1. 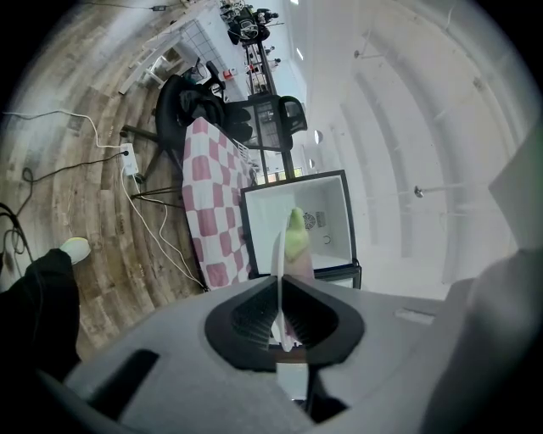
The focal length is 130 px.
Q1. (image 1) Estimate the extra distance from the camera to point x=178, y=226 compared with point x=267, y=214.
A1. approximately 0.226 m

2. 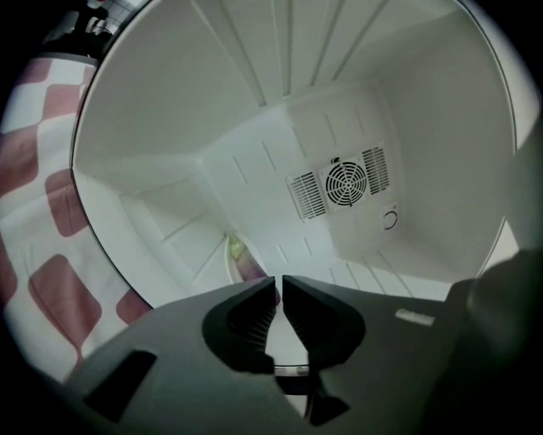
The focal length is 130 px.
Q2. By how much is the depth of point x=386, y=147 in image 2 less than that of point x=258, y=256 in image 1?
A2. 0.415 m

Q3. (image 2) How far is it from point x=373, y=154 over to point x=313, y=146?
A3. approximately 0.127 m

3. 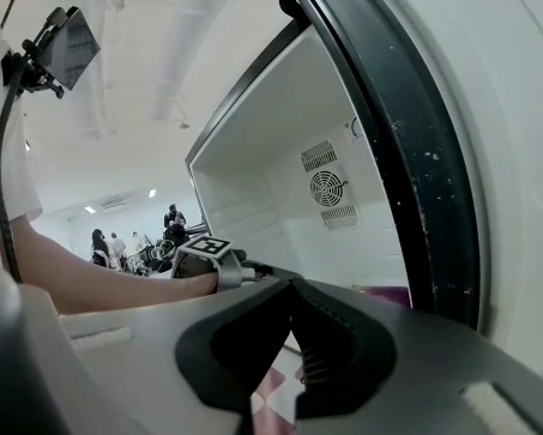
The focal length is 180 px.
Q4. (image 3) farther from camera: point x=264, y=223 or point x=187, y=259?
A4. point x=264, y=223

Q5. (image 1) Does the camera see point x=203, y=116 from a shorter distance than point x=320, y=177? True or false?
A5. false

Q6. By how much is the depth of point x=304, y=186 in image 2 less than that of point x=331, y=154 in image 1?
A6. 4.447 m

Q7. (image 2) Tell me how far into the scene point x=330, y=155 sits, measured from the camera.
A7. approximately 0.215 m

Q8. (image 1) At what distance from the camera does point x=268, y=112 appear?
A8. approximately 0.872 m

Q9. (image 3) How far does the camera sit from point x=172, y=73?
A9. approximately 2.473 m

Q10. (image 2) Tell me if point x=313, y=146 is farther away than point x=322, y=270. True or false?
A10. false

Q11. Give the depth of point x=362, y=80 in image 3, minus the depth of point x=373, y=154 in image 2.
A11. -0.135 m

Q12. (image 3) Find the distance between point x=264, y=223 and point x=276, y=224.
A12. approximately 0.042 m

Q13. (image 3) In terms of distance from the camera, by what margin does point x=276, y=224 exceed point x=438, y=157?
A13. approximately 0.486 m

